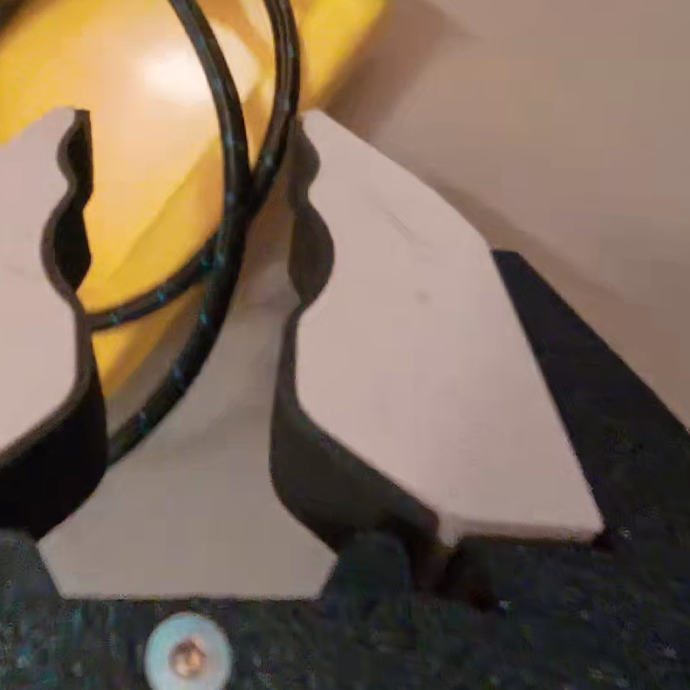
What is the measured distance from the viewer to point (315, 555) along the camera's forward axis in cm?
25.8

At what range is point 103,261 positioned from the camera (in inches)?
9.32

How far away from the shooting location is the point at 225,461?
25.3cm

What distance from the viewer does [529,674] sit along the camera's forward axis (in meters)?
0.059
